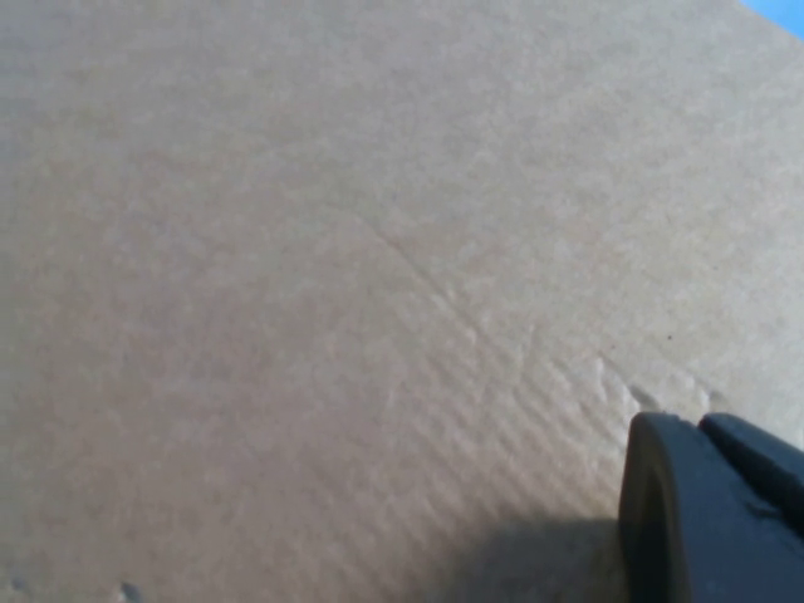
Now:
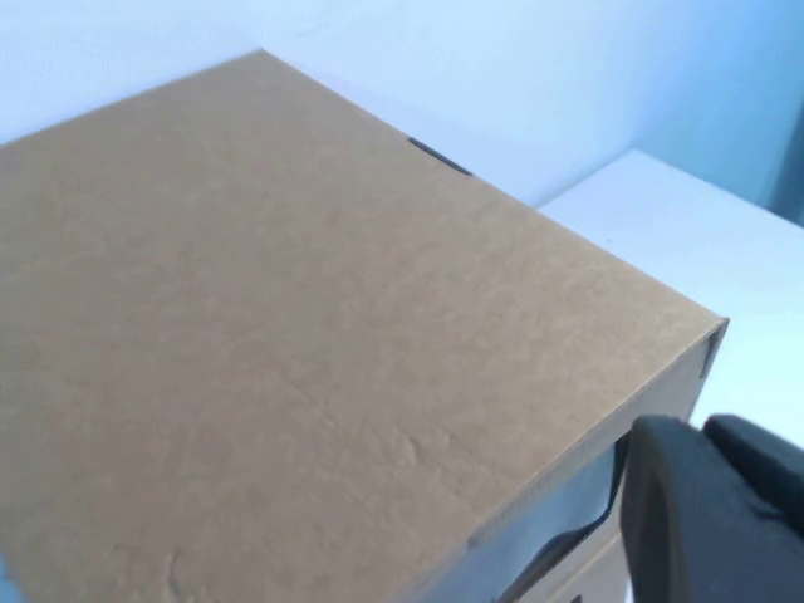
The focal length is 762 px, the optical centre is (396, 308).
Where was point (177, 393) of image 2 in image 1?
[161, 228]
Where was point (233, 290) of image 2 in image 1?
[276, 62]
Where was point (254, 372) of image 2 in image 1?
[316, 211]
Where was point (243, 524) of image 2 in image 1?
[293, 533]
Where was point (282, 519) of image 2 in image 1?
[380, 531]
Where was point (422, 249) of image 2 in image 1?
[607, 52]
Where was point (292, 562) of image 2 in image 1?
out of view
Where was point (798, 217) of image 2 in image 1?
out of view
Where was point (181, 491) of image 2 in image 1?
[156, 437]
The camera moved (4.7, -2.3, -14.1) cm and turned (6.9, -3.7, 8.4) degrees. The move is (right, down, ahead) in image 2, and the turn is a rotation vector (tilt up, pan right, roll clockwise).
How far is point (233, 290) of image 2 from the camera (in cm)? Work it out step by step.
Match in image 1: (276, 62)
Lens distortion: small
Corrected for the turn = (276, 62) rotated by (-6.9, 3.7, -8.4) degrees = (302, 177)
Parallax in y = 177 - 290 = -113 px
Pixels from centre = 177 - 308 = -131 px
Depth = (focal length * move down - pixels from centre * move ahead) / parallax = (762 * (-2.3) - (-131) * (-14.1)) / (-113) = (-1752.6 - 1847.1) / (-113) = -3599.7 / (-113) = 31.9 cm
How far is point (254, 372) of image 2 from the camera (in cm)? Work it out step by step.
Match in image 1: (316, 211)
Lens distortion: small
Corrected for the turn = (316, 211) rotated by (-6.9, 3.7, -8.4) degrees = (359, 312)
Parallax in x = 359 - 254 = 105 px
Pixels from centre = 359 - 396 = -37 px
Depth = (focal length * move right - pixels from centre * move ahead) / parallax = (762 * 4.7 - (-37) * (-14.1)) / 105 = (3581.4 - 521.7) / 105 = 3059.7 / 105 = 29.1 cm
